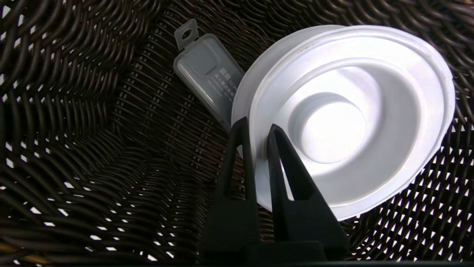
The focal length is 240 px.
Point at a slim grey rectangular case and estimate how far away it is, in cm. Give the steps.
Position in the image: (210, 71)
Edge pixels: (192, 90), (231, 56)
Apparent size = √((231 - 192)² + (90 - 56)²) = 52 px
True size ≈ 3.6 cm
Distance = focal length · true size / apparent size = 240 · 3.6 / 52 = 16.6 cm
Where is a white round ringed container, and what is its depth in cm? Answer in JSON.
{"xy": [351, 119], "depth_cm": 16.2}
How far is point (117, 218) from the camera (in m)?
0.108
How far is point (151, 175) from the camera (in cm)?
15.0
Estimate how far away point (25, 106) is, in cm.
10.0
